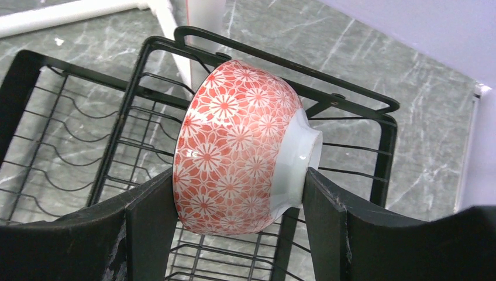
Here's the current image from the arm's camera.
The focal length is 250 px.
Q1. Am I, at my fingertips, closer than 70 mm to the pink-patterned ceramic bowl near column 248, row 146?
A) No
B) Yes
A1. B) Yes

